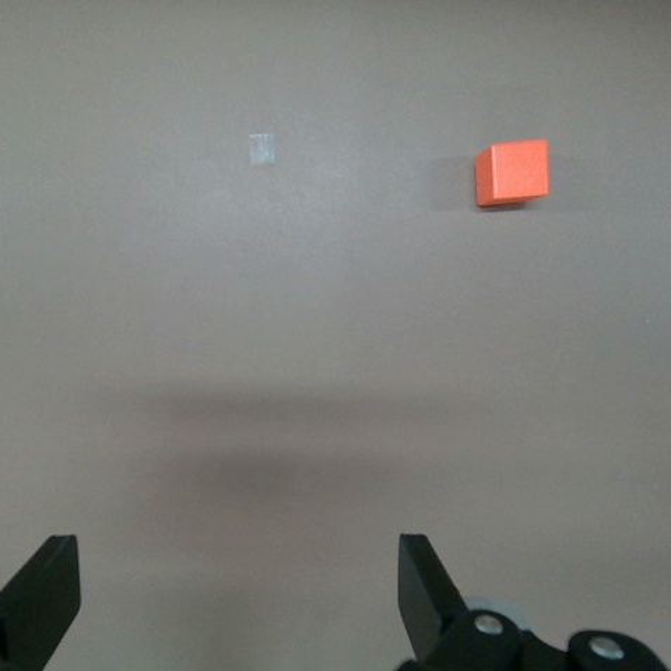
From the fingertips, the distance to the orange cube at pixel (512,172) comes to 0.448 m.
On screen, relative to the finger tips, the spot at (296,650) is lower.
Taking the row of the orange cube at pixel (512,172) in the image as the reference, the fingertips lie below it.
